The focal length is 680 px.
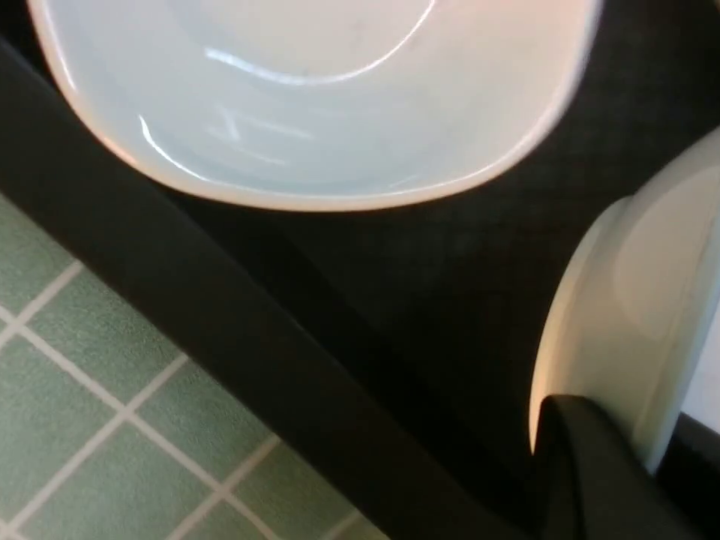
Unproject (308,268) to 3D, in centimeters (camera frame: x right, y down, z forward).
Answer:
(-1.4, 0.0, 18.3)

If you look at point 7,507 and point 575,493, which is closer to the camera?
point 575,493

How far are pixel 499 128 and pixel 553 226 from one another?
0.152ft

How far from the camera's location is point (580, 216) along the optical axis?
0.657 ft

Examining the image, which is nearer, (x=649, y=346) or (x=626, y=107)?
(x=649, y=346)

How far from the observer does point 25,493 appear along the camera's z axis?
7.36 inches

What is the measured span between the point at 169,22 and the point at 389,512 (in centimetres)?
13.6

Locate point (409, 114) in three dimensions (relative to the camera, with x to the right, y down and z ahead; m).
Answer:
(0.012, -0.039, 0.169)

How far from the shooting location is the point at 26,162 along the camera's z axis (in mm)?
145

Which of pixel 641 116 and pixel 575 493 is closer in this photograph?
pixel 575 493

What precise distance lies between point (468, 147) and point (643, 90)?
63mm

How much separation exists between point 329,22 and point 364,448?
10.8 centimetres

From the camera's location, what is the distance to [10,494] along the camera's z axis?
18.6 cm

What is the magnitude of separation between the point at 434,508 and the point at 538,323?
6.3cm

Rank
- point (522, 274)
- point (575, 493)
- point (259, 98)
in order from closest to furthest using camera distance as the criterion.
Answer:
point (575, 493)
point (259, 98)
point (522, 274)

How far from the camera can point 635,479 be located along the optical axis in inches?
3.60

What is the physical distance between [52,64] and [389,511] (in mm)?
137

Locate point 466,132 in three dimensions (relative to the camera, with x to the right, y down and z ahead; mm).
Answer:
(26, -33, 166)

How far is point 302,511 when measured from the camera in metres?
0.210

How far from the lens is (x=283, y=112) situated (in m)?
0.163

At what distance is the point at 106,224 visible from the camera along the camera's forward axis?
15.3cm

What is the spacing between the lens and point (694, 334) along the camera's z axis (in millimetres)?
101

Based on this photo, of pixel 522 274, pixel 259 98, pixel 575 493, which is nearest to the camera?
pixel 575 493
